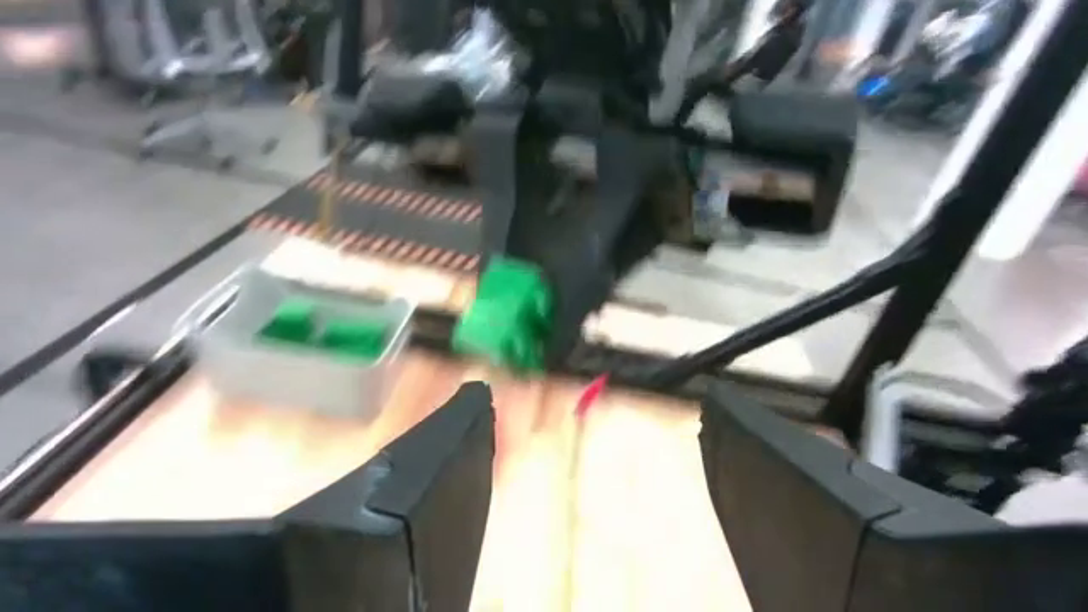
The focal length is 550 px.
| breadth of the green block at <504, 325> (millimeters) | 26 |
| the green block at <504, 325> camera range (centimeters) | 17 |
